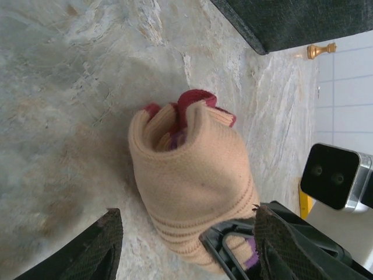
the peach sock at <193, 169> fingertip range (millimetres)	21
